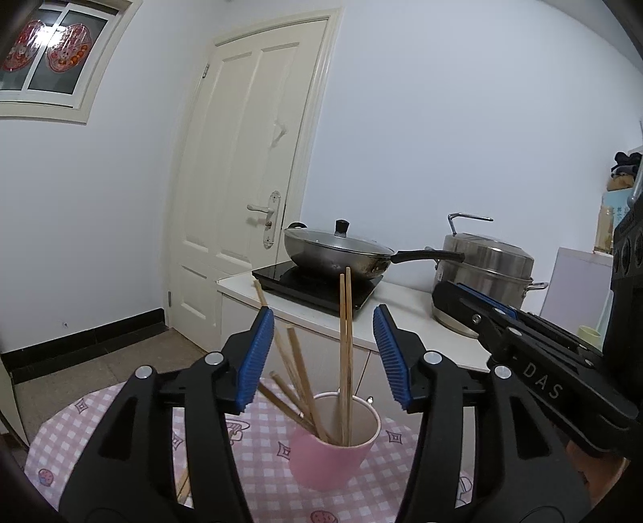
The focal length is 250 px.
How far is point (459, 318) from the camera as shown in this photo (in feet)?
0.407

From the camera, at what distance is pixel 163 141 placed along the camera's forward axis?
1201 mm

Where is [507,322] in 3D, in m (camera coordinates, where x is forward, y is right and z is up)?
(0.088, 0.085, -0.034)

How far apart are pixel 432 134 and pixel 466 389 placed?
946mm

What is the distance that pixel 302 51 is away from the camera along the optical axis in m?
0.944

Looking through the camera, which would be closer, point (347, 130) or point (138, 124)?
point (347, 130)

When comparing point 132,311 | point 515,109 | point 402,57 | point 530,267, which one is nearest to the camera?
point 530,267

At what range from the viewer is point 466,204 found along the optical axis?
78.2cm

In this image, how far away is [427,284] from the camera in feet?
2.830

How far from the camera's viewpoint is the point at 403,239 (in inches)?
34.65

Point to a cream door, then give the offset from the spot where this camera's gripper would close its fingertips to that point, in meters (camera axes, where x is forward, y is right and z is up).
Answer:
(249, 192), offset (0.975, -0.345, 0.293)

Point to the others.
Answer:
[289, 370]

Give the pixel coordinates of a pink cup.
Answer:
[334,450]

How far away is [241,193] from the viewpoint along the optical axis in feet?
3.684

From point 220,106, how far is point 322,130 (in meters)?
0.687

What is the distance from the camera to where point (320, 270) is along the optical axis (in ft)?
2.021

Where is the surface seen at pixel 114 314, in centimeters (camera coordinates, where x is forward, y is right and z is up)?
(110.0, -130.2, -40.9)

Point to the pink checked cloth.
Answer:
(68,436)

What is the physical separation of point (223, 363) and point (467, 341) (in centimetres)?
58.3

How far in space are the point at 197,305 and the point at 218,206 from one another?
60.8 cm

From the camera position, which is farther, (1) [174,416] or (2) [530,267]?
(2) [530,267]

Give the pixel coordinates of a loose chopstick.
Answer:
(182, 486)
